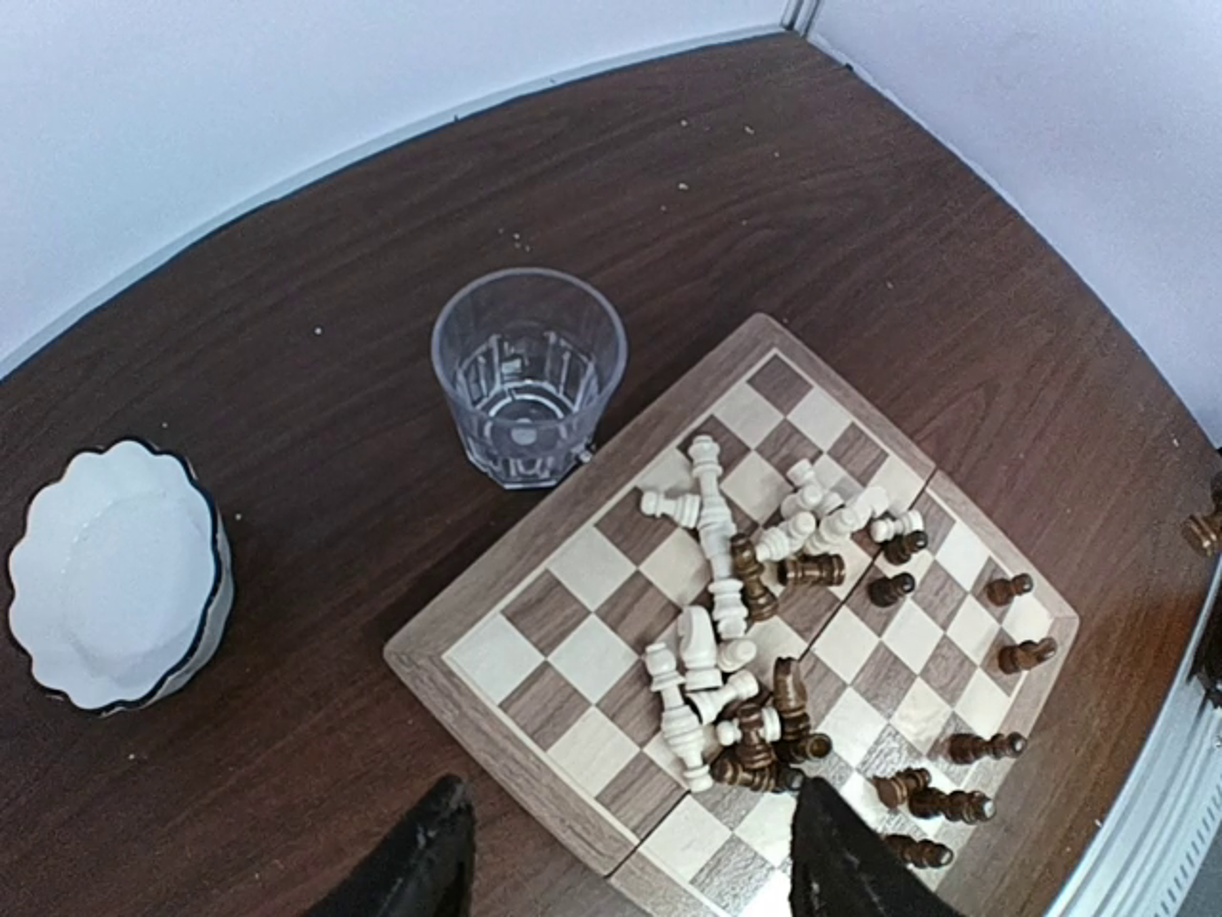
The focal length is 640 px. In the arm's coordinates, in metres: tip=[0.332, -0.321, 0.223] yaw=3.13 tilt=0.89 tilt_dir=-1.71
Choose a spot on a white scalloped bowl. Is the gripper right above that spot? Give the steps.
White scalloped bowl: at (121, 574)
Where the gripper would land: (569, 782)
Gap right in the picture ≈ -0.248 m
Gap up in the picture ≈ 0.076 m
Picture right, in the arm's axes = (cos(yaw), sin(yaw)) = (cos(3.13), sin(3.13)) = (-1.000, 0.012)
Picture up, in the arm's axes = (-sin(yaw), cos(yaw)) = (-0.012, -1.000)
Move = gap right × picture right + gap up × picture up = -0.248 × (-1.000, 0.012) + 0.076 × (-0.012, -1.000) = (0.247, -0.079) m
New position = tip + move = (0.332, -0.321) + (0.247, -0.079) = (0.579, -0.400) m
Length of the move = √(0.247² + (-0.079)²) = 0.259 m
Lined up (within 0.02 m)? 0.259 ≥ 0.02, so no
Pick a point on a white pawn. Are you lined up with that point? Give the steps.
White pawn: at (680, 507)
Where the gripper would land: (569, 782)
Gap right in the picture ≈ 0.048 m
Gap up in the picture ≈ 0.128 m
Picture right, in the arm's axes = (cos(yaw), sin(yaw)) = (cos(3.13), sin(3.13)) = (-1.000, 0.012)
Picture up, in the arm's axes = (-sin(yaw), cos(yaw)) = (-0.012, -1.000)
Move = gap right × picture right + gap up × picture up = 0.048 × (-1.000, 0.012) + 0.128 × (-0.012, -1.000) = (-0.050, -0.127) m
New position = tip + move = (0.332, -0.321) + (-0.050, -0.127) = (0.282, -0.448) m
Length of the move = √((-0.050)² + (-0.127)²) = 0.136 m
Lined up (within 0.02 m)? 0.136 ≥ 0.02, so no
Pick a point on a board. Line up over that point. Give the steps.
Board: at (524, 654)
Where the gripper would land: (569, 782)
Gap right in the picture ≈ -0.022 m
Gap up in the picture ≈ 0.057 m
Picture right, in the arm's axes = (cos(yaw), sin(yaw)) = (cos(3.13), sin(3.13)) = (-1.000, 0.012)
Picture up, in the arm's axes = (-sin(yaw), cos(yaw)) = (-0.012, -1.000)
Move = gap right × picture right + gap up × picture up = -0.022 × (-1.000, 0.012) + 0.057 × (-0.012, -1.000) = (0.021, -0.057) m
New position = tip + move = (0.332, -0.321) + (0.021, -0.057) = (0.353, -0.378) m
Length of the move = √(0.021² + (-0.057)²) = 0.061 m
Lined up before the move (within 0.02 m)? 0.061 ≥ 0.02, so no
